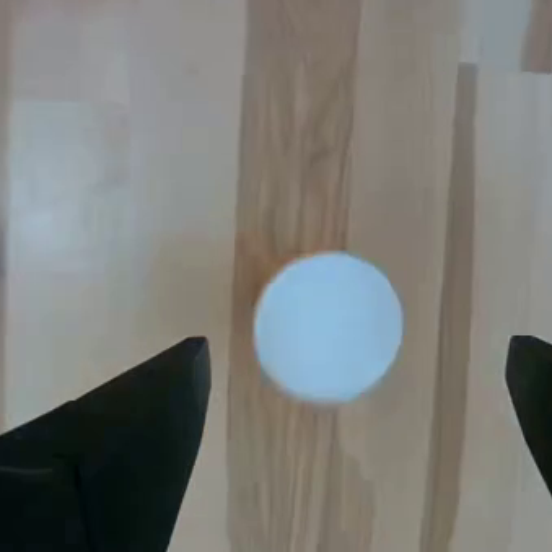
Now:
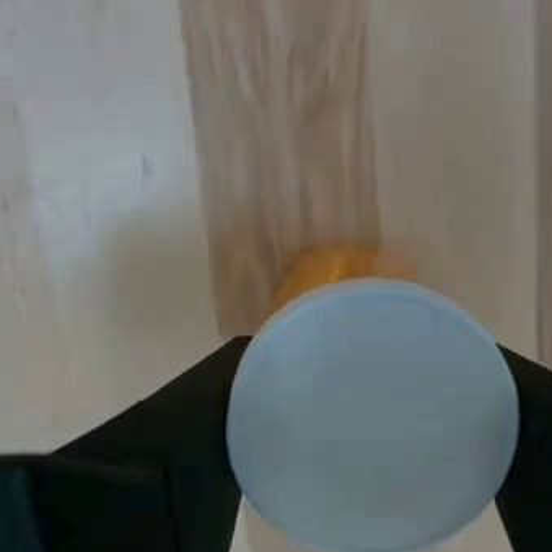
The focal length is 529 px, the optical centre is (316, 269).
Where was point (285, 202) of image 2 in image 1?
[289, 214]
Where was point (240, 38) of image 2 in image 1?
[276, 108]
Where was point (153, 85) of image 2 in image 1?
[217, 127]
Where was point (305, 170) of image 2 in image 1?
[305, 195]
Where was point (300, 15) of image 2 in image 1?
[315, 101]
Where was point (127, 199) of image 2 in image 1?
[187, 196]
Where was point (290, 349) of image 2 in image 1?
[306, 268]
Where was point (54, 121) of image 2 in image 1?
[149, 139]
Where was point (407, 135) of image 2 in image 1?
[371, 183]
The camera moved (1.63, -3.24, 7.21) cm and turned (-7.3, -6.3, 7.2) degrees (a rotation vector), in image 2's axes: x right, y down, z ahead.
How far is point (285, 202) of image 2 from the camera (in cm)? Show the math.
In image 1: (289, 214)
Lens distortion: small
With the camera's turn undone = (289, 214) rotated by (7.3, 6.3, -7.2) degrees = (336, 145)
Disparity in y = 145 - 202 = -57 px
Pixels from centre = 145 - 269 = -124 px
Depth = (focal length × move down - pixels from centre × move ahead) / disparity = (529 × (-3.24) - (-124) × 7.21) / (-57) = (-1713.96 - (-894.04)) / (-57) = -819.92 / (-57) = 14.4 cm
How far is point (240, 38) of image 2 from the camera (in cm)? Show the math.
In image 1: (276, 108)
Lens distortion: small
With the camera's turn undone = (276, 108) rotated by (7.3, 6.3, -7.2) degrees = (309, 35)
Disparity in x = 309 - 240 = 69 px
Pixels from centre = 309 - 316 = -7 px
Depth = (focal length × move right - pixels from centre × move ahead) / disparity = (529 × 1.63 - (-7) × 7.21) / 69 = (862.27 - (-50.47)) / 69 = 912.74 / 69 = 13.2 cm
